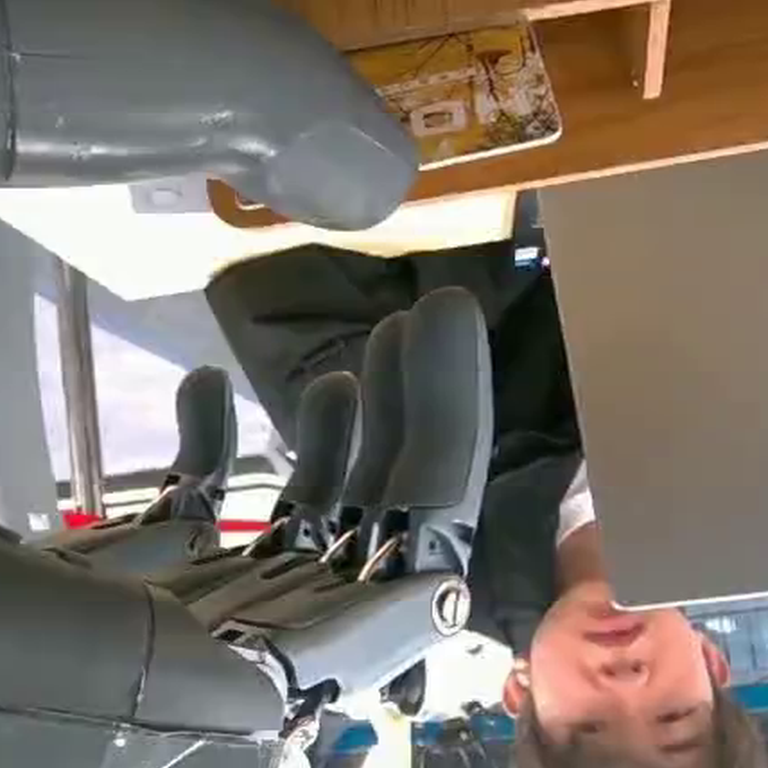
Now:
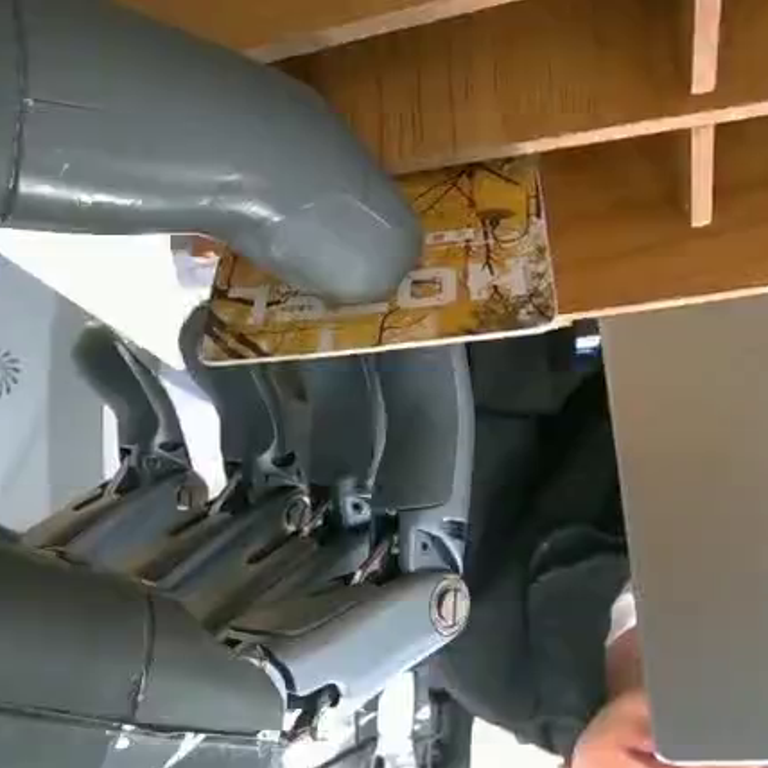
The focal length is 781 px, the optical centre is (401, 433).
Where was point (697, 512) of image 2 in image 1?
[637, 393]
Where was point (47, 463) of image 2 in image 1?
out of view
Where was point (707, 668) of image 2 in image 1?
[652, 527]
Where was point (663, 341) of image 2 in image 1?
[601, 242]
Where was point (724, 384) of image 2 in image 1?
[657, 278]
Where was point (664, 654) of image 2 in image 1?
[615, 518]
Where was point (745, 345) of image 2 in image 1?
[675, 241]
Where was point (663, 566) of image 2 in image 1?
[610, 442]
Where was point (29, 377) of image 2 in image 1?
out of view
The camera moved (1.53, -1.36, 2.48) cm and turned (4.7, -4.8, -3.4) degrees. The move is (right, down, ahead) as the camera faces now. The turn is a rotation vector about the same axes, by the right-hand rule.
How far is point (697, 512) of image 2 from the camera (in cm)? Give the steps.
Match in image 1: (637, 393)
Lens distortion: small
With the camera's turn undone = (637, 393) rotated by (-4.7, 4.8, 3.4) degrees = (711, 473)
Disparity in y = 473 - 512 = -39 px
Pixels from centre = 473 - 433 = 40 px
Depth = (focal length * move down - pixels from centre * move ahead) / disparity = (781 * (-1.36) - 40 * 2.48) / (-39) = (-1062.16 - 99.2) / (-39) = -1161.36 / (-39) = 29.8 cm
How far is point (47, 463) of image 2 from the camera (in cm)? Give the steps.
Match in image 1: out of view, so can't triangulate
Estimated depth ≈ 119.6 cm
